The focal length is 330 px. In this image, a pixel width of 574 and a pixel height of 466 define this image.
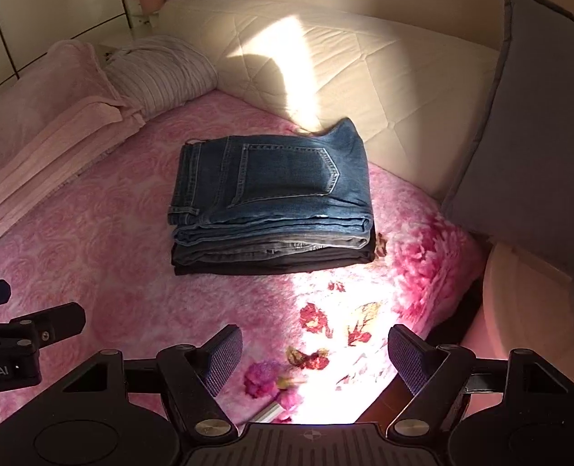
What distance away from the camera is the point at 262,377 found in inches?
16.86

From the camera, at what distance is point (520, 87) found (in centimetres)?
36.5

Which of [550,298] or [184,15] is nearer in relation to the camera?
[550,298]

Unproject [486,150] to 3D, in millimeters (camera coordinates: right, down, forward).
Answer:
(313, -135, 441)

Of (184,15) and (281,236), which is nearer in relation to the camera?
(281,236)

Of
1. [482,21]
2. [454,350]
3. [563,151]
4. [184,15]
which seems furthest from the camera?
[184,15]

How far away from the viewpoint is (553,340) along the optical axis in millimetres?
369

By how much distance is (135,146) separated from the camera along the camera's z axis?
0.839m

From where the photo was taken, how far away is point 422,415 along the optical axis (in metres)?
0.056

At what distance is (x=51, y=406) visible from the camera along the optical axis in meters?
0.052

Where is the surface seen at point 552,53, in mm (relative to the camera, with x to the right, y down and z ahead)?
(373, -265, 303)

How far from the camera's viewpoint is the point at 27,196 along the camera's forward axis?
0.677 m

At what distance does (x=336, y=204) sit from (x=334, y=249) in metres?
0.072

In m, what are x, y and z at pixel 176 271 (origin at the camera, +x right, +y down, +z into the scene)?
(-0.194, 0.066, 0.555)

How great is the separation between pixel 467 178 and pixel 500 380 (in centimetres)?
49.8

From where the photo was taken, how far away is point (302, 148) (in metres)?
0.582

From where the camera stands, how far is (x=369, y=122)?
61.1cm

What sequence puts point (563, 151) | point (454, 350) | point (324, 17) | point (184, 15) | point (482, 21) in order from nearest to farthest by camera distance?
point (454, 350), point (563, 151), point (482, 21), point (324, 17), point (184, 15)

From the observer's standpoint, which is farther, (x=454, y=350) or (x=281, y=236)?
(x=281, y=236)

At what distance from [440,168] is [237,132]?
495 millimetres

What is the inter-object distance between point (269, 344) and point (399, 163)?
413 mm

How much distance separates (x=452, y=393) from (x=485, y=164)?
500 mm

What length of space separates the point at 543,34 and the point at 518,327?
0.445 metres
